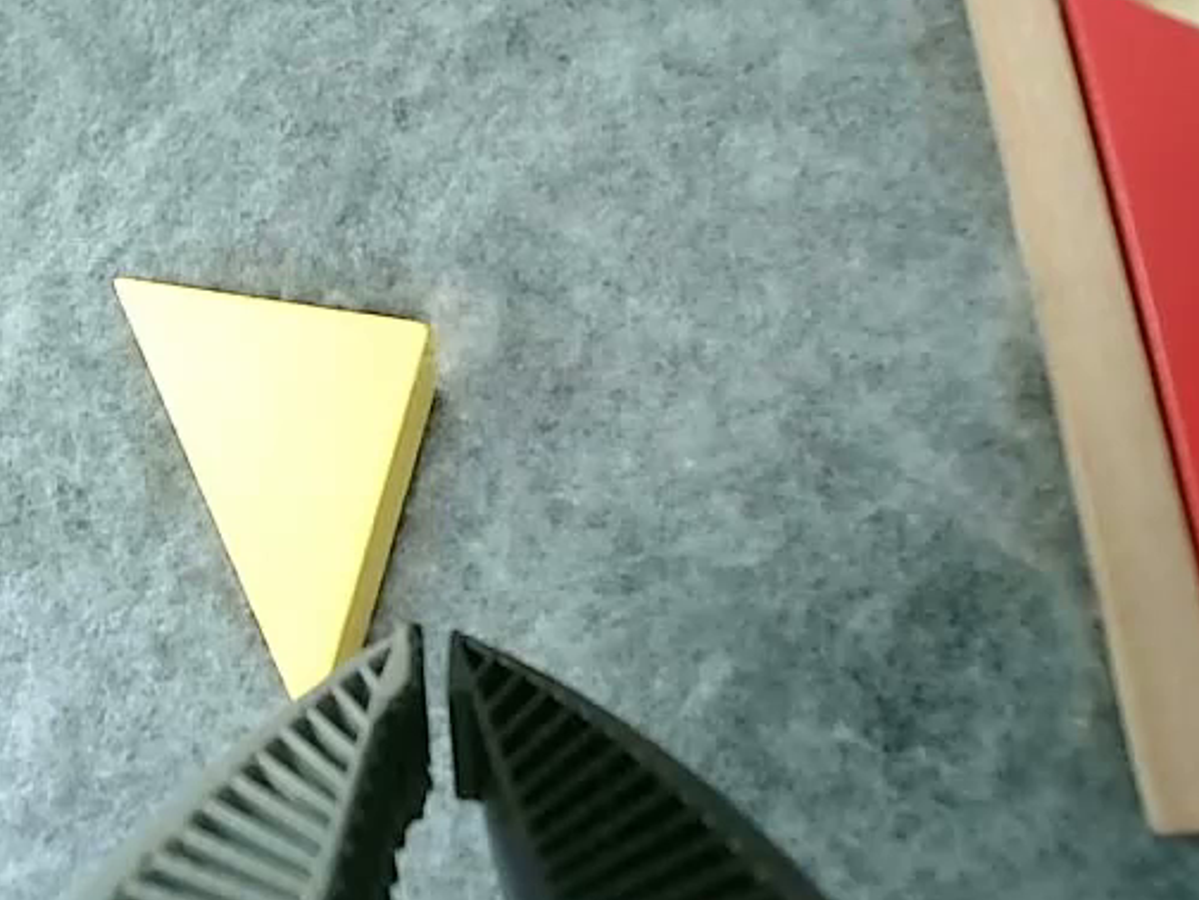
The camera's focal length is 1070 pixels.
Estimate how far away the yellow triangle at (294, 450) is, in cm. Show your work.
Actual size ≈ 4.3 cm
Endpoints: (201, 490), (436, 390)
Apparent size = √((436 - 201)² + (490 - 390)²) = 255 px
Distance = focal length × actual size / apparent size = 1070 × 4.3 / 255 = 18.0 cm
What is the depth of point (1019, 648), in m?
0.137
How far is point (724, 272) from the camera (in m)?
0.161
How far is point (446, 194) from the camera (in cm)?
18.4
